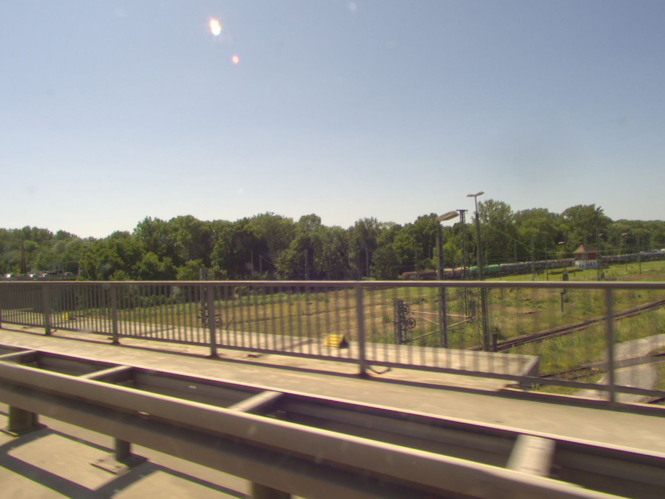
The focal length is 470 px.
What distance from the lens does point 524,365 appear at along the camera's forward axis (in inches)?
1554

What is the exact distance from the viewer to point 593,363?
129 feet

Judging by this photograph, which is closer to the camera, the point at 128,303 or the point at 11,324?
the point at 128,303

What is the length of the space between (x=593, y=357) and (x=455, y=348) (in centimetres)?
1208

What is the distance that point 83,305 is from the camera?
826cm

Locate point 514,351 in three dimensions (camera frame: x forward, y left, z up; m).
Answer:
(40.07, -15.36, -8.29)

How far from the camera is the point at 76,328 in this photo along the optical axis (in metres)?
8.43

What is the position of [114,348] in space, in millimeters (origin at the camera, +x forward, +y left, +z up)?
(7504, 3526, -1538)

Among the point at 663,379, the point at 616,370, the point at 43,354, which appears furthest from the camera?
the point at 616,370

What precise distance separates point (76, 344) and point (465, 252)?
54.9m

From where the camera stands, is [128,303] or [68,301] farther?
[68,301]

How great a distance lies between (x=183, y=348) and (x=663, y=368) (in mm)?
40988

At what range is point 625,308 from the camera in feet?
239

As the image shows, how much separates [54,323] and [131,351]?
2.78 m

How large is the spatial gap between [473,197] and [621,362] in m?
23.0

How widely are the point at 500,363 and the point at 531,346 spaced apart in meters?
4.80

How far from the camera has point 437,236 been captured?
50.2 ft

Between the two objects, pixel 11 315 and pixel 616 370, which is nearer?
pixel 11 315

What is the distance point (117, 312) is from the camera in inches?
304

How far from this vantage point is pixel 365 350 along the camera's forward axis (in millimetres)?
44261

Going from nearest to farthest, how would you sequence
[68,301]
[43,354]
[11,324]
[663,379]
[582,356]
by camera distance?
[43,354] → [68,301] → [11,324] → [663,379] → [582,356]

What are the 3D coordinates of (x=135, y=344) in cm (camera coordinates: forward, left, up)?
(784, 332, -155)

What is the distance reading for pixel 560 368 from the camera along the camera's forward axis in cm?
3805
